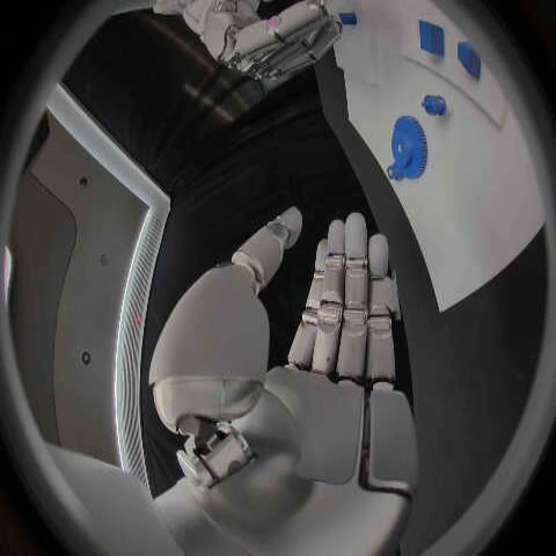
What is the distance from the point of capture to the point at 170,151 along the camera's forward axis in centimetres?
103.5

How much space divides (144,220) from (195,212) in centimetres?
70.2

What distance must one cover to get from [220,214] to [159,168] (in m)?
0.923

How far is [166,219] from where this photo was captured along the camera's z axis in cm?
142.3

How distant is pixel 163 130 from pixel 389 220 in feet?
5.139

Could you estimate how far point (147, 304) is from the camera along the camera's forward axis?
1272 mm

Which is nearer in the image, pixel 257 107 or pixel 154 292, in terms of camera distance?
pixel 257 107

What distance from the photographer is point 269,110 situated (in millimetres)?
922

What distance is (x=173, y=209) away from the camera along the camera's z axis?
1.424 metres

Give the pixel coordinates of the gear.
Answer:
(407, 144)

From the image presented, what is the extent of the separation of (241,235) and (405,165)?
0.875 m

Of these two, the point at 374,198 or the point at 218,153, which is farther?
the point at 218,153

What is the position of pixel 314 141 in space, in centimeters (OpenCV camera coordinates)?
(21.5, -70.3, 85.9)

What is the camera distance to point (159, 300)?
1.172 meters

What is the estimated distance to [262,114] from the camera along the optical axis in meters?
0.940

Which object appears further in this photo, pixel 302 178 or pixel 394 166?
pixel 302 178

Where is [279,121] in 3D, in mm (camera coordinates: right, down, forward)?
(-8, -962, 979)

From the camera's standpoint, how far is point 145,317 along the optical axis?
4.091ft
